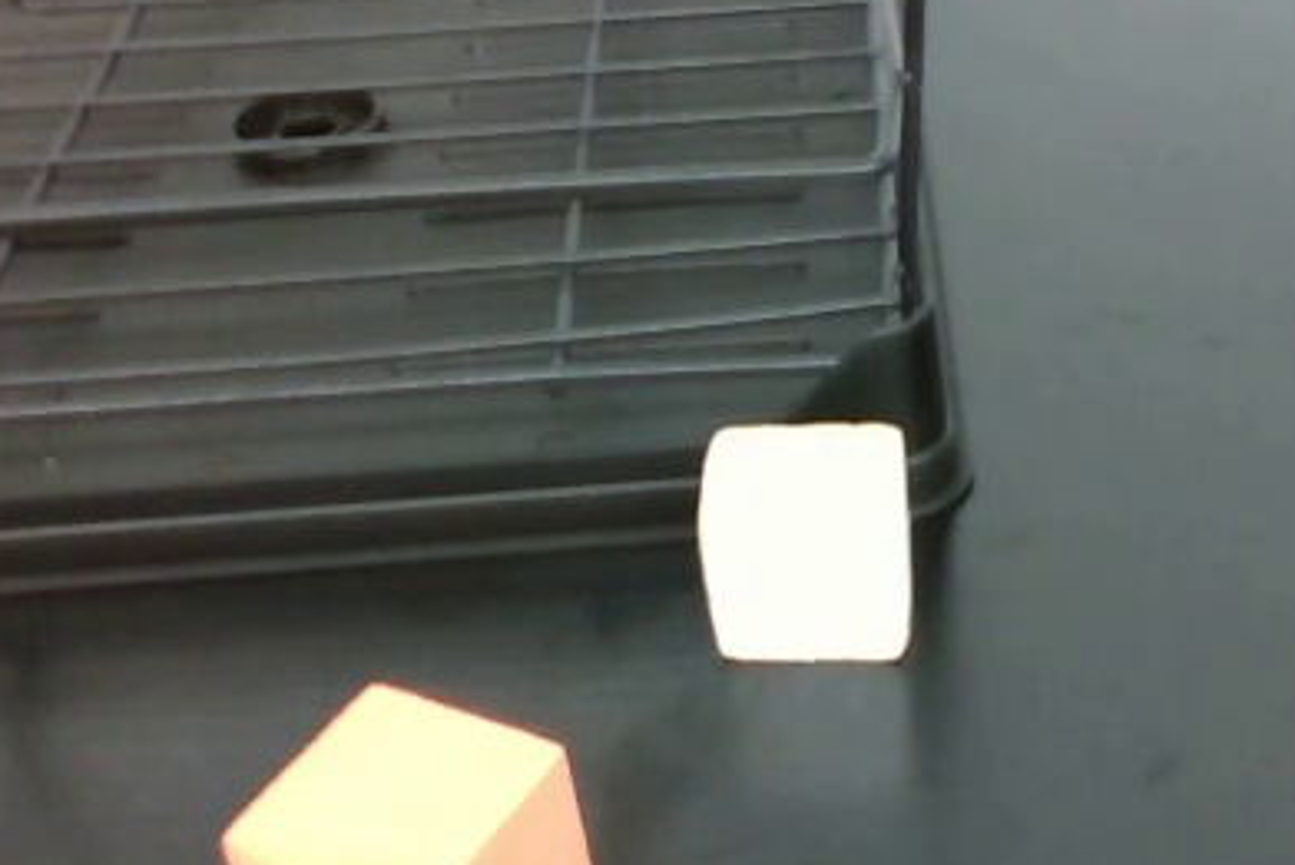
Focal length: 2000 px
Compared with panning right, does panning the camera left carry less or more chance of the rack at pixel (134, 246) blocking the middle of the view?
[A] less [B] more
[B]
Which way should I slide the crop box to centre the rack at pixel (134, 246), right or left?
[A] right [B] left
[B]
